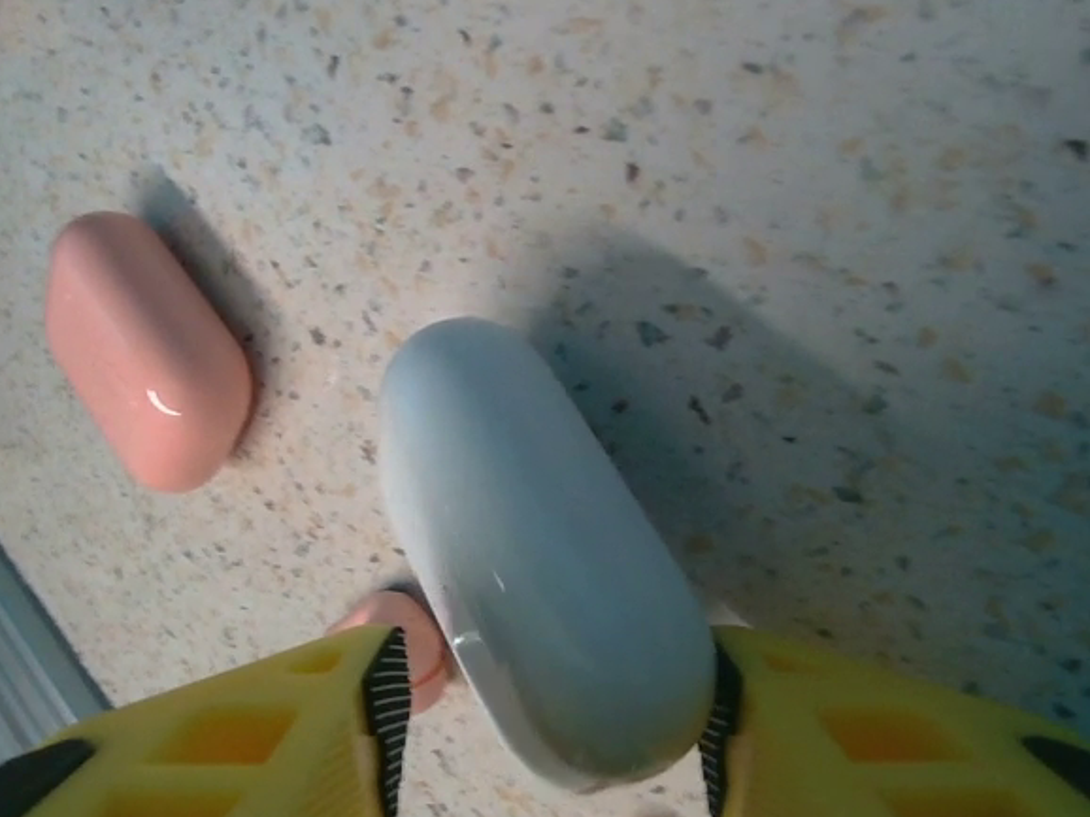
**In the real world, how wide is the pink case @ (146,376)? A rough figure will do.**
About 0.06 m.

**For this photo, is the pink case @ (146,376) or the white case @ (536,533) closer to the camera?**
The white case.

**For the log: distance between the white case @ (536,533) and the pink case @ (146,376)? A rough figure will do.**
About 0.10 m.

